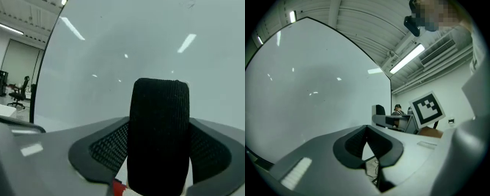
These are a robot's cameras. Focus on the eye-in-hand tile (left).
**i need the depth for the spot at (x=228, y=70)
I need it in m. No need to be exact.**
It's about 0.15 m away.

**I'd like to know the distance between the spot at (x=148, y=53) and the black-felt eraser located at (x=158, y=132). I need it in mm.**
I'd say 210 mm.

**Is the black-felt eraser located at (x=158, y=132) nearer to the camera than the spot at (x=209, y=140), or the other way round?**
Pretty sure it's the spot at (x=209, y=140).

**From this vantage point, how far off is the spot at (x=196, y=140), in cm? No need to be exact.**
I'd estimate 7 cm.

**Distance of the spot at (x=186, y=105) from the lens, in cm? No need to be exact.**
Estimated at 8 cm.

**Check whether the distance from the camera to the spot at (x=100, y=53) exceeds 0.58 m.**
No

